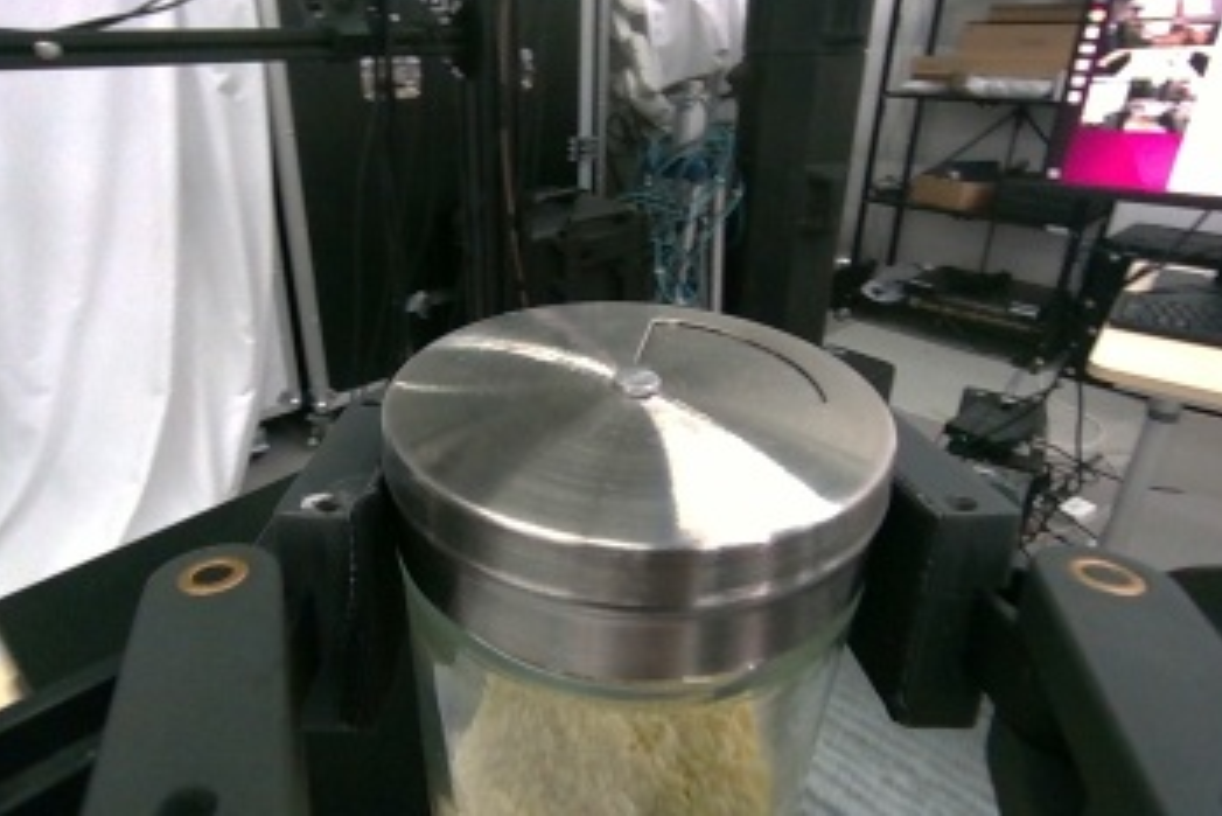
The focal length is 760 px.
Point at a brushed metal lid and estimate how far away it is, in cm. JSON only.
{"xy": [639, 450], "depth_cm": 7.5}
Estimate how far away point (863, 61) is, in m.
2.114
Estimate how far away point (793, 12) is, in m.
2.020
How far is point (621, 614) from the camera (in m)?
0.065
